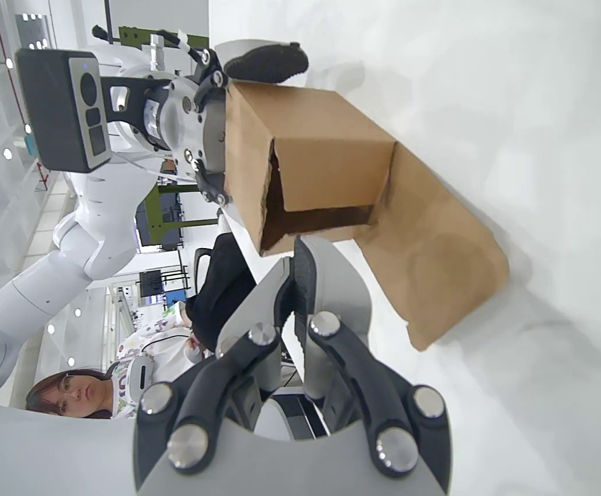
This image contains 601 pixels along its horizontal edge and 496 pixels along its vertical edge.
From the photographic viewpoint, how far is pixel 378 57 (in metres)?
0.164

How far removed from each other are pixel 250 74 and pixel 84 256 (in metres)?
0.457

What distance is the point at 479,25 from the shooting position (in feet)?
0.360

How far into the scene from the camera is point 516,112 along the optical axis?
104mm

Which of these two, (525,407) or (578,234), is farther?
(525,407)

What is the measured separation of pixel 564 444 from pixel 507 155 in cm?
12.6

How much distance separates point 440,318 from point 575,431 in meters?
0.071

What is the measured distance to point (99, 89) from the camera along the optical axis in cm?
16.9

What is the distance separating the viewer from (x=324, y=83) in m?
0.219

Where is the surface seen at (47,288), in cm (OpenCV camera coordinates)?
(-43.0, 6.8, 45.1)

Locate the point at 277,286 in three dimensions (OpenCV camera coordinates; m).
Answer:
(-0.009, 0.015, 0.107)

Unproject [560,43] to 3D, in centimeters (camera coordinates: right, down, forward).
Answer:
(9.1, -7.2, 8.6)

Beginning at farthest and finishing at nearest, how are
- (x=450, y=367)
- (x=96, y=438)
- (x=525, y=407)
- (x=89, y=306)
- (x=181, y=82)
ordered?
(x=89, y=306) → (x=96, y=438) → (x=181, y=82) → (x=450, y=367) → (x=525, y=407)

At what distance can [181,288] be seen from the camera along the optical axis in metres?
5.519

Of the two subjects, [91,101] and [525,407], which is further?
[91,101]

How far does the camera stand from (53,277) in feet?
1.492

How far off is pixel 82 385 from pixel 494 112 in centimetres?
117.3

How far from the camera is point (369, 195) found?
17.3 centimetres

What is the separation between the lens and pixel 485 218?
0.123 m

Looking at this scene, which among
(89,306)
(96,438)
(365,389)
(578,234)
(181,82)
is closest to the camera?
(365,389)

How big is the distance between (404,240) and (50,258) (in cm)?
57.6

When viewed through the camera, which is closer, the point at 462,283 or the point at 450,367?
the point at 462,283

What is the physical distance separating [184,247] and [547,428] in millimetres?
5957
